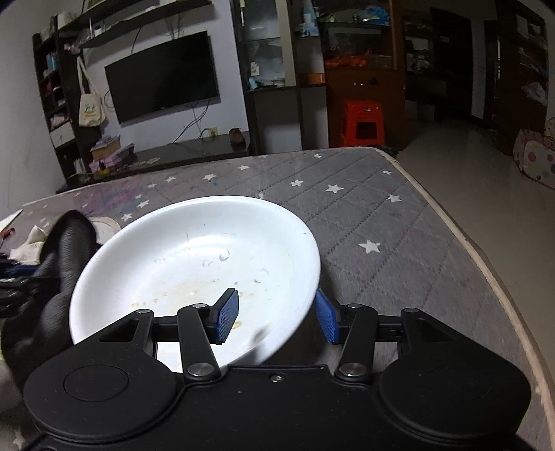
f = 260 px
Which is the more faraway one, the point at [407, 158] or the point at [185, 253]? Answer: The point at [407, 158].
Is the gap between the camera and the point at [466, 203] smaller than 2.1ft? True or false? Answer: False.
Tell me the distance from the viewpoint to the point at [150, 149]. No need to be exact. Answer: About 7ft.
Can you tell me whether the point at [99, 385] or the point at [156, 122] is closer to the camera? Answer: The point at [99, 385].
